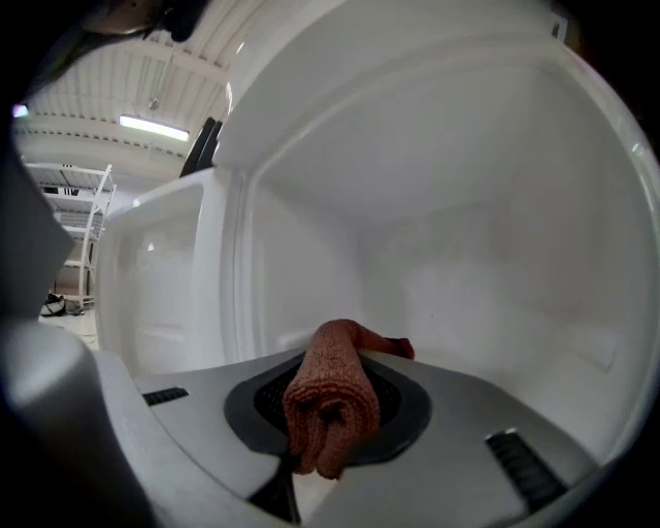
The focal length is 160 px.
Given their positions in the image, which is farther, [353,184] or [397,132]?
[353,184]

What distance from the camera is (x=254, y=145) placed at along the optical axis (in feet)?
0.36

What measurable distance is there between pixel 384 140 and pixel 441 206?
130 mm

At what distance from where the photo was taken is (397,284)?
0.21 m

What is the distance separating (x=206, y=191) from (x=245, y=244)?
7.6cm

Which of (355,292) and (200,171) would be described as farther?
(355,292)

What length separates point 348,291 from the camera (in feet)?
0.69

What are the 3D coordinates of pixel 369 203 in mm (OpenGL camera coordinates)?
(45, 70, -175)

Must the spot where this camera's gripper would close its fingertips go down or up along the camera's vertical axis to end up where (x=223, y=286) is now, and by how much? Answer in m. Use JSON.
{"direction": "up", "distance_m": 0.034}

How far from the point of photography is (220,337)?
10.5 centimetres

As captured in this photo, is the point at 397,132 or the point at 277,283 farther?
the point at 277,283

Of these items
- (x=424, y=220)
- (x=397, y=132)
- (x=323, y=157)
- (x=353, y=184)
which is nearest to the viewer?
(x=397, y=132)

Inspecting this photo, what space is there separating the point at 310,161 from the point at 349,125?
42 mm

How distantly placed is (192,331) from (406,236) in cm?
26.6

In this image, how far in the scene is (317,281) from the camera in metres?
0.17

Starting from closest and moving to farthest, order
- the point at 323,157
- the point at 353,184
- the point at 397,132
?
the point at 397,132 → the point at 323,157 → the point at 353,184

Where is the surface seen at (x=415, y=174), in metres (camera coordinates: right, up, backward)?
(0.080, 0.084, -0.127)

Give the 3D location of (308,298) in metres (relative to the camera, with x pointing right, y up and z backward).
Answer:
(-0.024, -0.037, -0.160)

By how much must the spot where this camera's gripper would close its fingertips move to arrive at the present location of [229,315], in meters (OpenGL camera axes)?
(-0.075, 0.011, -0.002)

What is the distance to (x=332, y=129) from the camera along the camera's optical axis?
8.8 cm

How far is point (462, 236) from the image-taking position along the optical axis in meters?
0.16

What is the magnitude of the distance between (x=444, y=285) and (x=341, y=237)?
0.15 metres

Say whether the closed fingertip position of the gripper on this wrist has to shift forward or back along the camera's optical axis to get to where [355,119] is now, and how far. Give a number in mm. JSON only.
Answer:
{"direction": "back", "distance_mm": 26}

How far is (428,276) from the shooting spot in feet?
0.60

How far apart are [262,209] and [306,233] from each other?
0.179 ft

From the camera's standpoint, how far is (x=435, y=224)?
0.593 feet

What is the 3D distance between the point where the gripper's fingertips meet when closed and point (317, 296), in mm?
65
